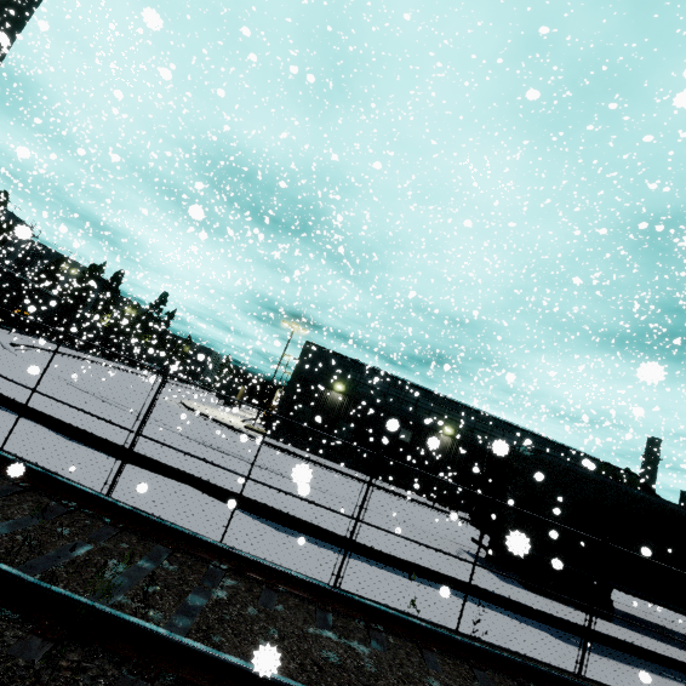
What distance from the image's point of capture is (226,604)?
4.05 m

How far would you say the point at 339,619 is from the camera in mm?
4628

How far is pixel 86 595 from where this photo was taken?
11.0ft

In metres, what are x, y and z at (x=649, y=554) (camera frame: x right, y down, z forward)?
(5.57, 3.87, 6.99)

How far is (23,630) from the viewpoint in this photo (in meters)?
2.69

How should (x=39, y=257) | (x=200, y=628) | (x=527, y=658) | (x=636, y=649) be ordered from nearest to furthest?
(x=200, y=628), (x=527, y=658), (x=636, y=649), (x=39, y=257)

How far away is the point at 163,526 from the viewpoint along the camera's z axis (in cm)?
487

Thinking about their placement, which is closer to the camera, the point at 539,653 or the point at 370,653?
the point at 370,653

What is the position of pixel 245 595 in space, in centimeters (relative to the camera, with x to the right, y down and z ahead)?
(-110, 287, 436)

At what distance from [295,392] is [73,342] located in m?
34.7

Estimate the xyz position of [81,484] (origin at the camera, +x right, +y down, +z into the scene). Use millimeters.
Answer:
(-4019, 2191, 5962)

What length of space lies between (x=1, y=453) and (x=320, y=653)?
473 centimetres

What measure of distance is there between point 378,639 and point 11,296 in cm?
4413

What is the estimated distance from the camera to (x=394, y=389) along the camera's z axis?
31.2 metres

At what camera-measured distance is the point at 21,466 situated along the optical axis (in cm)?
379

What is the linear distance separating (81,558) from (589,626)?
735 centimetres

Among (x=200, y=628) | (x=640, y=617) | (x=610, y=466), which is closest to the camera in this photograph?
(x=200, y=628)

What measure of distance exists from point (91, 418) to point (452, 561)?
1062 centimetres

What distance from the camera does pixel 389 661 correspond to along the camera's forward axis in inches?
163

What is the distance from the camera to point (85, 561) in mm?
3847

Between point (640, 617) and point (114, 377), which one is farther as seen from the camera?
point (114, 377)

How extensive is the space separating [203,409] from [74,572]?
30.7m

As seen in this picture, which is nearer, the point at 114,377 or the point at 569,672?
the point at 569,672
